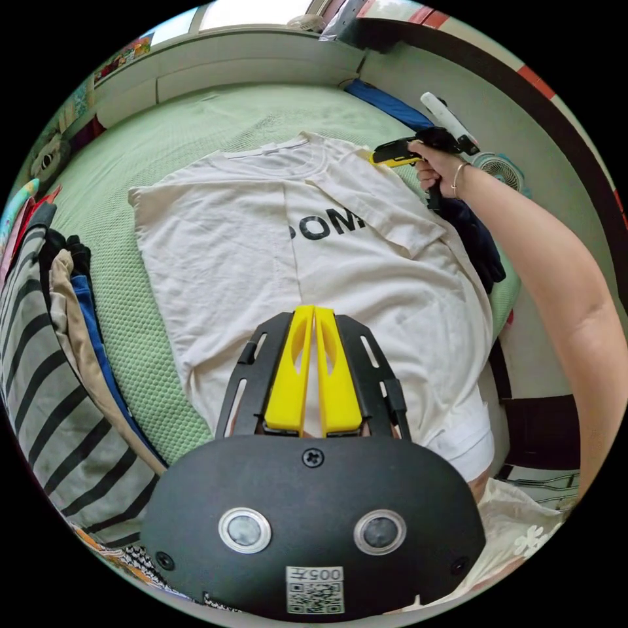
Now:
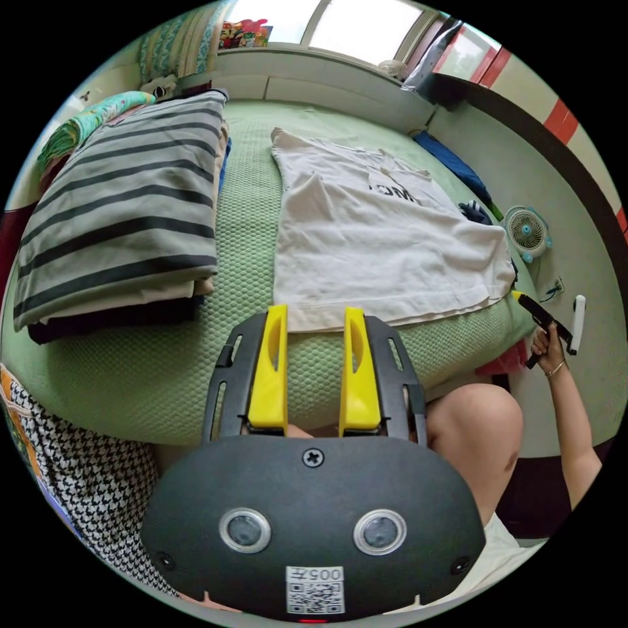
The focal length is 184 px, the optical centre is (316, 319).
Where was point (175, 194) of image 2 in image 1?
[110, 480]
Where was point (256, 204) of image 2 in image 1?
[156, 376]
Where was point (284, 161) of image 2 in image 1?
[155, 260]
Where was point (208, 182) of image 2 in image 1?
[107, 437]
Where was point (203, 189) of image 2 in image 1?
[114, 454]
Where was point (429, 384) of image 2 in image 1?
hidden
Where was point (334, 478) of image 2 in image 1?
on the gripper
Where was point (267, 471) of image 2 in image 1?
on the gripper
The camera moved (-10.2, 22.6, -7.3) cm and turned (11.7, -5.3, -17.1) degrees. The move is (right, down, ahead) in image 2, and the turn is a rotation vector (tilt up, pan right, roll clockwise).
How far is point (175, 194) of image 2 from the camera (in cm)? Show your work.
In image 1: (110, 480)
Lens distortion: too large to triangulate
Depth ~ 12.2 cm
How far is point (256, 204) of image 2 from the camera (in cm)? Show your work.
In image 1: (156, 376)
Lens distortion: too large to triangulate
Depth ~ 24.7 cm
